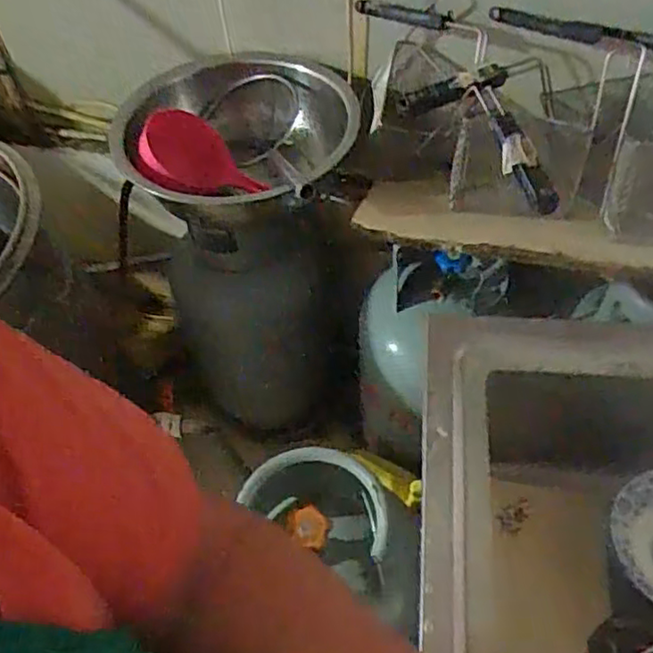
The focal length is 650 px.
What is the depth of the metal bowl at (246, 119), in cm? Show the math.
Edge pixels: (107, 142), (361, 111)
Physical span ≈ 41.2 cm
Apparent span = √((361 − 107)² + (142 − 111)²) = 256 px
Depth = focal length × physical span / apparent span = 650 × 41.2 / 256 = 104.6 cm
